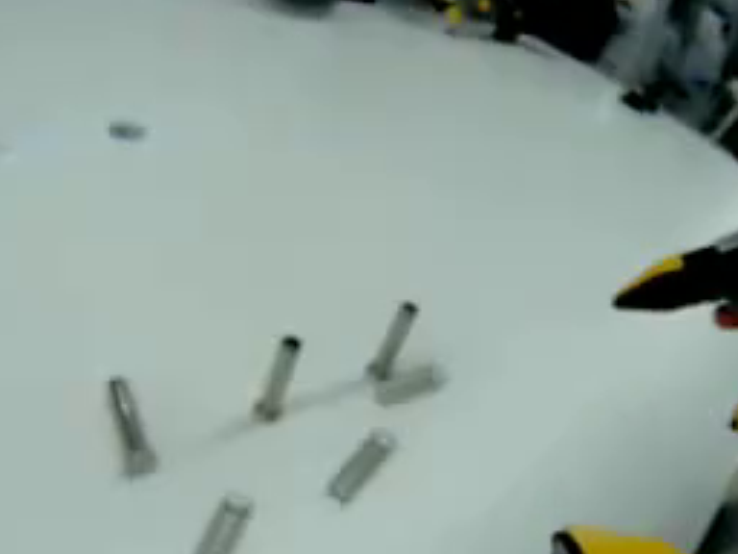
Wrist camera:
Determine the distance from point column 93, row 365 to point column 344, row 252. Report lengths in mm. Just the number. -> 235
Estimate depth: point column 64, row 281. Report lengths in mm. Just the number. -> 369
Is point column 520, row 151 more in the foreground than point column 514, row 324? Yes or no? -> no
